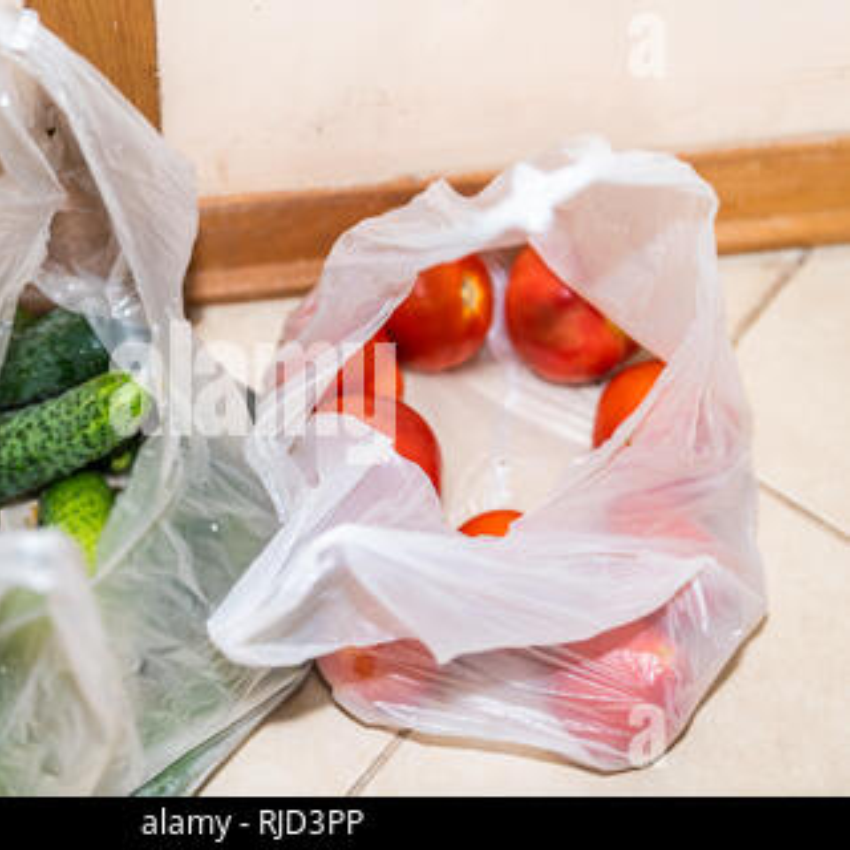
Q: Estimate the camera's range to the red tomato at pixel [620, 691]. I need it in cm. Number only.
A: 95.2
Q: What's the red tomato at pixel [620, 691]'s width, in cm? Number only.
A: 6.9
